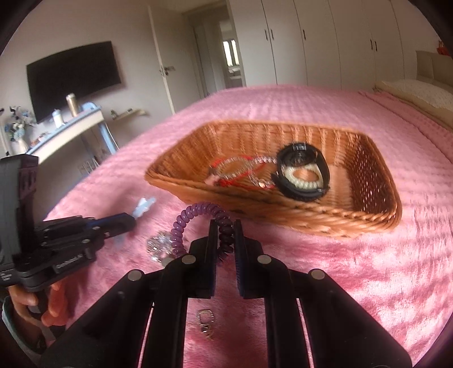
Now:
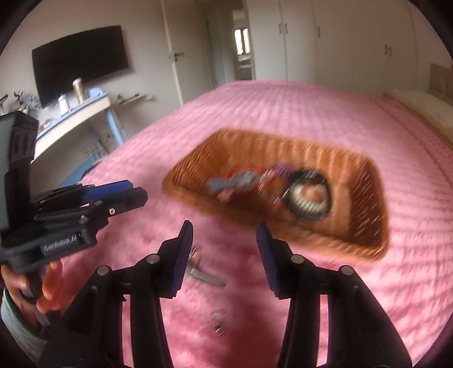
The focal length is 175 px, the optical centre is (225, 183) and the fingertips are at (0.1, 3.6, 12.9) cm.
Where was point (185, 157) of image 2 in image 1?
[170, 150]
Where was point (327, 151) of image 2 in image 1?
[317, 130]
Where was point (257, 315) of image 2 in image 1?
[252, 314]
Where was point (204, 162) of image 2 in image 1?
[190, 155]
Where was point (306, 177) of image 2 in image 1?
[296, 154]
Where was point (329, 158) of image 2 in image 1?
[321, 139]
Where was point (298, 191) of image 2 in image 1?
[290, 172]
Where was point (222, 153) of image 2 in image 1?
[209, 145]
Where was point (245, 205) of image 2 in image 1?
[235, 191]
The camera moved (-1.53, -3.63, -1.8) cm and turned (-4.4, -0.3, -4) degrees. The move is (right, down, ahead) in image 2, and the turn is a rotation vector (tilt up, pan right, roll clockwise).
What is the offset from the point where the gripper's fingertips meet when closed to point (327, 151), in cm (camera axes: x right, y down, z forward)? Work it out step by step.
Match in image 1: (317, 130)
Lens distortion: significant, but it mostly cancels in the depth
Without the rotation = (317, 130) rotated by (4.4, 0.3, 4) degrees = (325, 122)
Disparity in y = 122 - 151 = -29 px
Pixels from centre = 122 - 183 = -61 px
Depth = (focal length · move down - pixels from centre · move ahead) / disparity = (175 · (-3.63) - (-61) · (-1.8)) / (-29) = (-635.25 - 109.8) / (-29) = -745.05 / (-29) = 25.7 cm
Right of the camera ≈ 17.3 cm
Down from the camera ≈ -5.6 cm
From the fingertips = (right, down, depth) - fingertips = (17.3, -5.6, 25.7) - (0.1, 3.6, 12.9) = (17.2, -9.2, 12.8) cm
Between the fingers? no
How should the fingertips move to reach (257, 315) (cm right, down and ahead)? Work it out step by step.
Match in image 1: (252, 314)
Lens distortion: too large to triangulate
Depth by eye ≈ 13.8 cm
Right of the camera ≈ 3.3 cm
Down from the camera ≈ 13.4 cm
From the fingertips = (right, down, depth) - fingertips = (3.3, 13.4, 13.8) - (0.1, 3.6, 12.9) = (3.2, 9.8, 0.9) cm
Between the fingers? no
